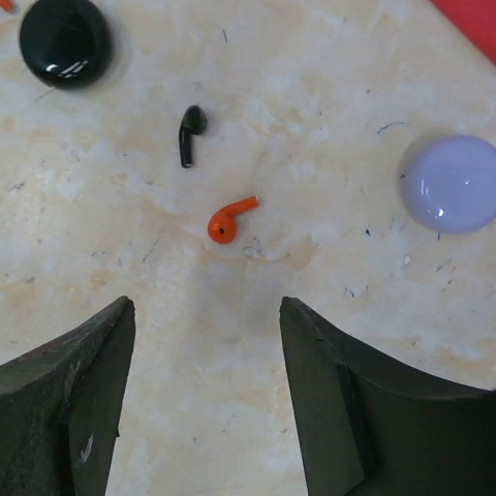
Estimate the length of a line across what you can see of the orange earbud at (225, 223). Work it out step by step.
Actual size ~ 2.7 cm
Endpoints: (213, 240), (243, 199)
Size in pixels = sqrt((243 - 213)**2 + (240 - 199)**2) = 51 px
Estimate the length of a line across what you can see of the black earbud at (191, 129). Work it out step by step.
Actual size ~ 3.1 cm
Endpoints: (180, 164), (199, 108)
Size in pixels = sqrt((199 - 180)**2 + (164 - 108)**2) = 59 px
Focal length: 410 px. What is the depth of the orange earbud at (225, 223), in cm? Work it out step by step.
Depth = focal length * actual size / size in pixels = 410 * 2.7 / 51 = 21.7 cm
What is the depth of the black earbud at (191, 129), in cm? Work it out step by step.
Depth = focal length * actual size / size in pixels = 410 * 3.1 / 59 = 21.5 cm
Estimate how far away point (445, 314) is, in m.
0.217
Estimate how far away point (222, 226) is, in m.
0.211
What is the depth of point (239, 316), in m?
0.224
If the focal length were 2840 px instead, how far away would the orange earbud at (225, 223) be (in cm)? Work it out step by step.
Depth = focal length * actual size / size in pixels = 2840 * 2.7 / 51 = 150.4 cm
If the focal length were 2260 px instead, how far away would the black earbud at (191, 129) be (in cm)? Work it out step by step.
Depth = focal length * actual size / size in pixels = 2260 * 3.1 / 59 = 118.7 cm
